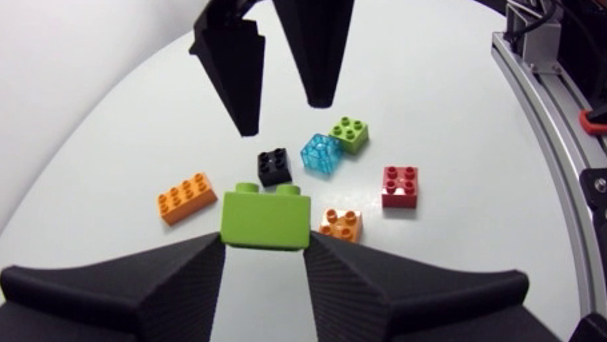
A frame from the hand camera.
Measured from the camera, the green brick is 10.7 cm away.
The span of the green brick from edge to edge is 2.1 cm.
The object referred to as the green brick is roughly 3.2 cm long.
